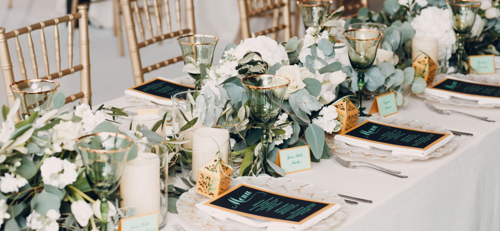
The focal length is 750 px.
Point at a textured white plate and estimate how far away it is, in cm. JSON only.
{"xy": [386, 153], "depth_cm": 167.6}
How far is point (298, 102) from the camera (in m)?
1.611
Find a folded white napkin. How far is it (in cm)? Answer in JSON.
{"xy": [393, 148], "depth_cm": 167.0}
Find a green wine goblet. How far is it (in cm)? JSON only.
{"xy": [265, 104], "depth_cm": 146.1}
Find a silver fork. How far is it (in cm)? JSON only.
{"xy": [355, 166], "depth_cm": 162.1}
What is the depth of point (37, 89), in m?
1.528
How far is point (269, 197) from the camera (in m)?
1.449
